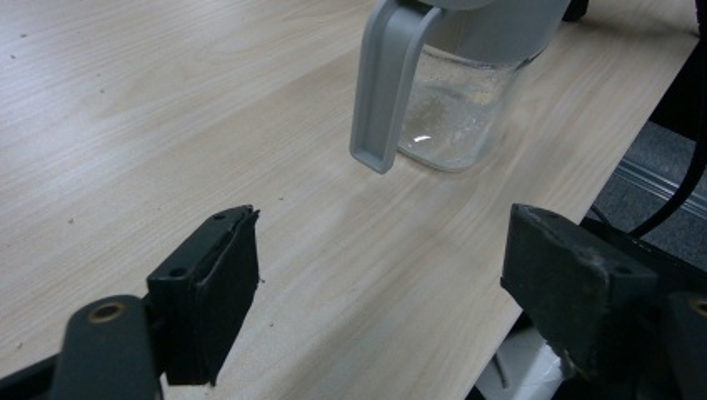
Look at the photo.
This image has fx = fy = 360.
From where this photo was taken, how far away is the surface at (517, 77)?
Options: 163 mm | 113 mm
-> 163 mm
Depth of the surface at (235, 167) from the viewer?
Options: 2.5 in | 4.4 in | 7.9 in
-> 7.9 in
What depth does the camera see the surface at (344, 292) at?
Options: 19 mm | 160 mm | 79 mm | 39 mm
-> 160 mm
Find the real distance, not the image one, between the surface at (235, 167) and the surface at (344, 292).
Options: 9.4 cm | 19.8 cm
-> 9.4 cm
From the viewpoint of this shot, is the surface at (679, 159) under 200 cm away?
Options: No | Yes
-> Yes
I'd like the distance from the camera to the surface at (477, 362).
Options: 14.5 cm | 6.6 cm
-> 14.5 cm
